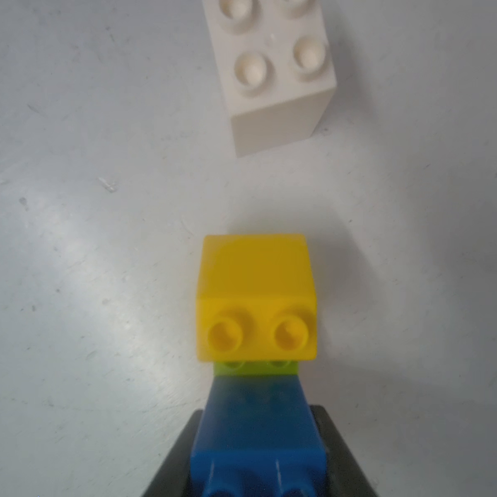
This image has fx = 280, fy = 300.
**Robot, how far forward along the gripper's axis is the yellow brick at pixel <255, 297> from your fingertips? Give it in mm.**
5 mm

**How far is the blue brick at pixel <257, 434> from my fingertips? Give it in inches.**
1.0 in

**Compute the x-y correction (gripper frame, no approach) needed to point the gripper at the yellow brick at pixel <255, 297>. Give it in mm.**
right: 3 mm, up: 41 mm

